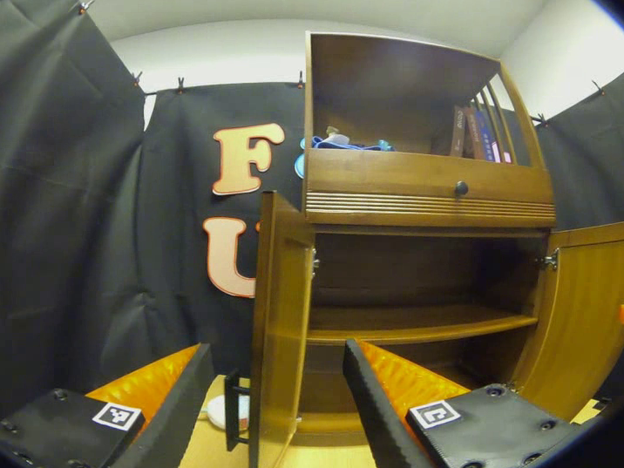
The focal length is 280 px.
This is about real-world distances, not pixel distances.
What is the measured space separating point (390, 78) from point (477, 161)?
505 millimetres

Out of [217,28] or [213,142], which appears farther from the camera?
[217,28]

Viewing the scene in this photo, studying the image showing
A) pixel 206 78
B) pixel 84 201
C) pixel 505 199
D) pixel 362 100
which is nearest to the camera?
pixel 505 199

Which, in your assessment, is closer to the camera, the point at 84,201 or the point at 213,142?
the point at 84,201

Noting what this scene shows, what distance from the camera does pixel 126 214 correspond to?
34.44 inches

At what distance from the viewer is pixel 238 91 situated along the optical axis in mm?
1073

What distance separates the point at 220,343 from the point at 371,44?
132.8 cm

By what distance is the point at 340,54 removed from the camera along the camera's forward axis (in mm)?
684

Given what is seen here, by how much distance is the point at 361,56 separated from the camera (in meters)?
0.685

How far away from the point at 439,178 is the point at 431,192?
3.9 centimetres

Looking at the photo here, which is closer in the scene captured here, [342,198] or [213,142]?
[342,198]

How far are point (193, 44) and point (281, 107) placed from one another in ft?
3.798

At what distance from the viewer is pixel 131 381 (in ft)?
0.297

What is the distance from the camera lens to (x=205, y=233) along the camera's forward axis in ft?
3.305

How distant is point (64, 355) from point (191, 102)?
49.34 inches

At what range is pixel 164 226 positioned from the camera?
0.984 m

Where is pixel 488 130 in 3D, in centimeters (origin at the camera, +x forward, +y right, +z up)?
(72.8, 59.7, 36.8)

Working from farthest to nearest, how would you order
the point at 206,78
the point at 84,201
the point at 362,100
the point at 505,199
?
the point at 206,78
the point at 362,100
the point at 84,201
the point at 505,199

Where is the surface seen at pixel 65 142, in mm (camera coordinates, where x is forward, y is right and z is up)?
(550, -731, 307)

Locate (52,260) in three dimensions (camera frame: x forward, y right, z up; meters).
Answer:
(0.533, -0.724, -0.101)

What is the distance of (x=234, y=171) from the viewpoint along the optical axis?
3.343 ft

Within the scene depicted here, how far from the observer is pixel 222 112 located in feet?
3.440

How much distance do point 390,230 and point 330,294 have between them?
15.75 inches
